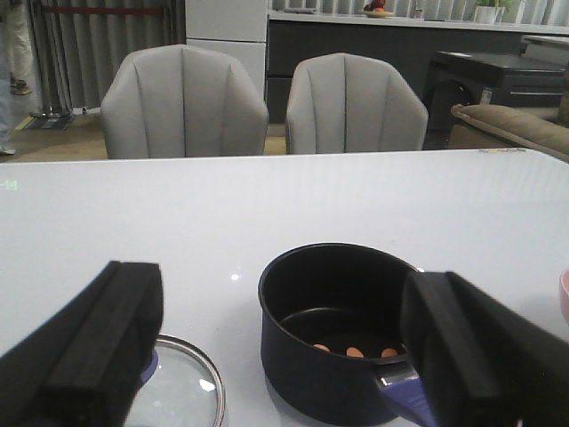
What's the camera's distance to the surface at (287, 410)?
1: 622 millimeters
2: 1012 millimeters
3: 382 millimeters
3
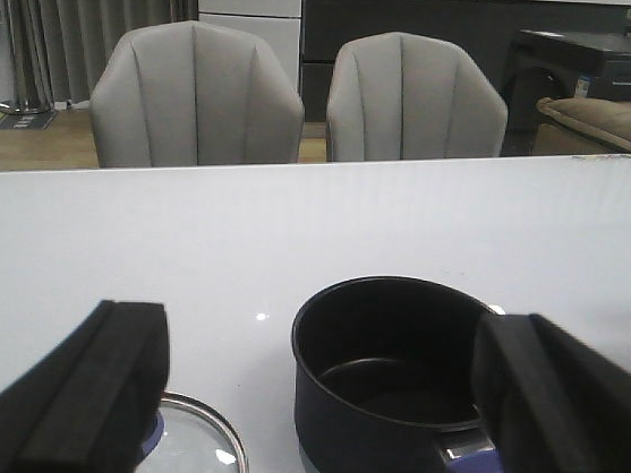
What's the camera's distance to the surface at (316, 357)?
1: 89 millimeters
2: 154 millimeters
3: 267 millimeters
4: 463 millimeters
4
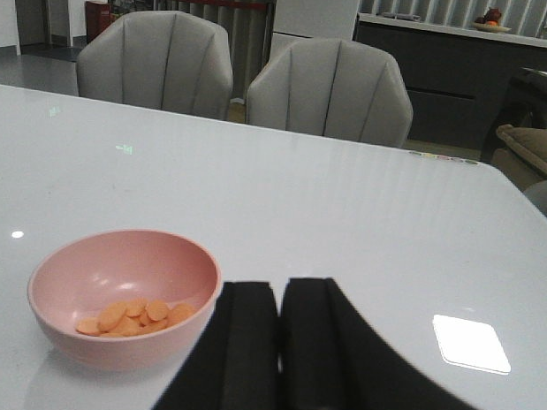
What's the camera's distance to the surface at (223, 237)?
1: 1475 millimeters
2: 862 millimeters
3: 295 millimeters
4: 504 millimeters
4
